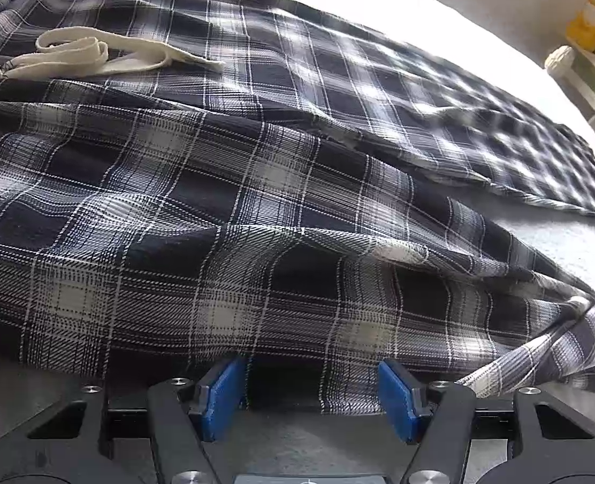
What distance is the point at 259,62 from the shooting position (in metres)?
0.264

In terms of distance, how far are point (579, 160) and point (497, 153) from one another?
0.961ft

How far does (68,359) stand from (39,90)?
144mm

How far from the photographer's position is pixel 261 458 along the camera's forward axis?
133mm

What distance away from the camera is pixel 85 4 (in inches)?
9.86

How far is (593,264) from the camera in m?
0.326

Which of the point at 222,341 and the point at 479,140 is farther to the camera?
the point at 479,140

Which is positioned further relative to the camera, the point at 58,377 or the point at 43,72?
the point at 43,72

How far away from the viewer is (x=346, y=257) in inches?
6.51

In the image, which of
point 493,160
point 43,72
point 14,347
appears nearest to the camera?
point 14,347

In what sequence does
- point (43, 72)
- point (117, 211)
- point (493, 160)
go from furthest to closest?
1. point (493, 160)
2. point (43, 72)
3. point (117, 211)

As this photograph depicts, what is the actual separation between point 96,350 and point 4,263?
0.047 metres

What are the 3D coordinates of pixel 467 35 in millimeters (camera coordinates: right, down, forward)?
(353, -446, 713)

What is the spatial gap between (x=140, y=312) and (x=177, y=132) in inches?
3.82

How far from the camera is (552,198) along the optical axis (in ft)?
1.160

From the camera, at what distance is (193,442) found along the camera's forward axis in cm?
7.1

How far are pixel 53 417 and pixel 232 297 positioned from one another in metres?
0.080

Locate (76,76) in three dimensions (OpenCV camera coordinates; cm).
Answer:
(-13.2, -10.0, 19.8)

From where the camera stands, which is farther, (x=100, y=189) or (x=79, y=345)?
(x=100, y=189)

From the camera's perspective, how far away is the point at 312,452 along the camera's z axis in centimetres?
14.1

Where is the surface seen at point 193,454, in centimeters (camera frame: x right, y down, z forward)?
(-2.0, 4.0, 6.7)

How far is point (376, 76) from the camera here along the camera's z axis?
33.6 cm

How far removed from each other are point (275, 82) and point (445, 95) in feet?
0.732
